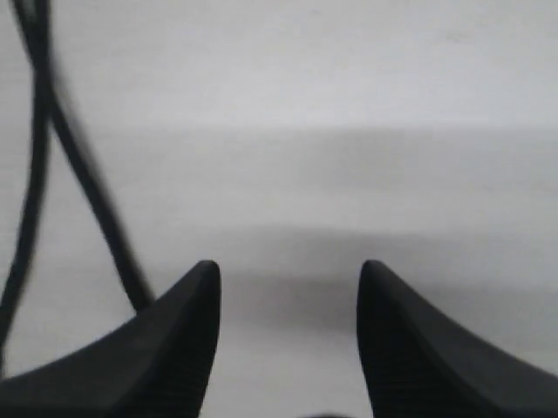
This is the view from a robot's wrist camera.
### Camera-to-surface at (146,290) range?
approx. 21.6 centimeters

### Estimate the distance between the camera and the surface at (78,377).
approx. 6.0 centimeters

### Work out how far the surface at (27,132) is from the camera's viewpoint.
approx. 21.7 centimeters

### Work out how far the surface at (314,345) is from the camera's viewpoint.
approx. 20.3 centimeters

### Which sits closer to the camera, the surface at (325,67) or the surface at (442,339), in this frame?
the surface at (442,339)

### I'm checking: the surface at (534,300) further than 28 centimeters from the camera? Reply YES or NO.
NO

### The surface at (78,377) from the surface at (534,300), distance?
approx. 18.4 centimeters

